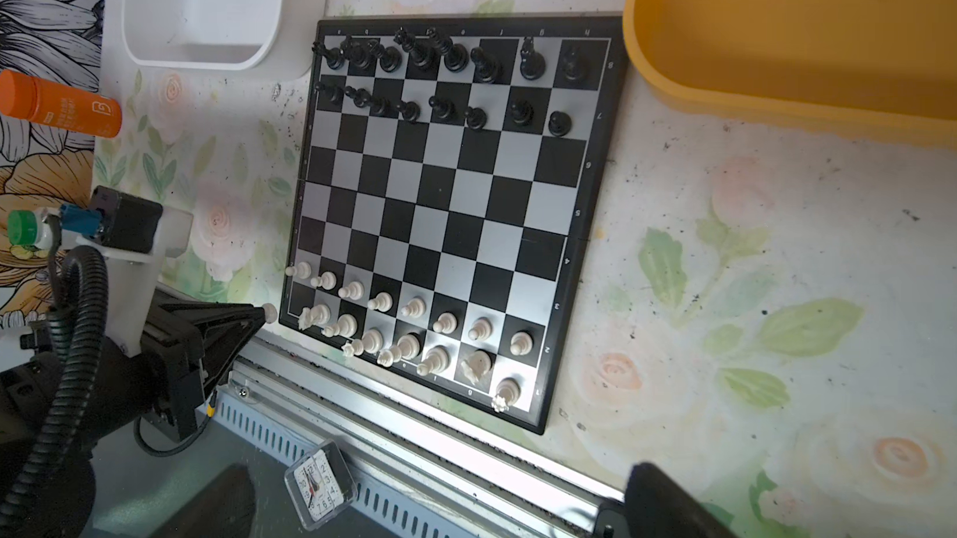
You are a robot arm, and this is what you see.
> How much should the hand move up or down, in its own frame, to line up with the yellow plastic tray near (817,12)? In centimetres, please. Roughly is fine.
up 11
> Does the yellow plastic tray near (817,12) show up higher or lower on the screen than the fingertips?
higher
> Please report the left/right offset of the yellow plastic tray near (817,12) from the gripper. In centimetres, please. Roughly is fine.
right 23
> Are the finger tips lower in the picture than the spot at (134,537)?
no
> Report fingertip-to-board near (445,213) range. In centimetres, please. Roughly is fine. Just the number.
25
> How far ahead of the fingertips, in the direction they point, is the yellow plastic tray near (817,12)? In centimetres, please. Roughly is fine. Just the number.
20
